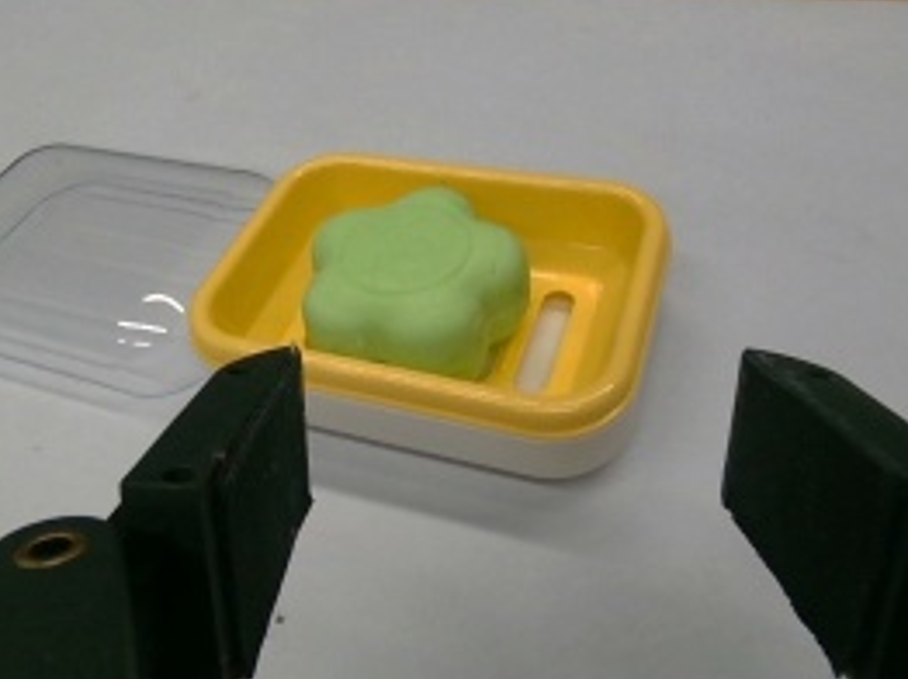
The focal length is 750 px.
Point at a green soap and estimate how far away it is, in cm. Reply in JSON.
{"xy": [414, 299], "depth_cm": 19.7}
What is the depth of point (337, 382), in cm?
19.9
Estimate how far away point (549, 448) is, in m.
0.189
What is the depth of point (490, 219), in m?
0.249
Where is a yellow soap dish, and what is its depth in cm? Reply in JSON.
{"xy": [531, 420], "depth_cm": 18.4}
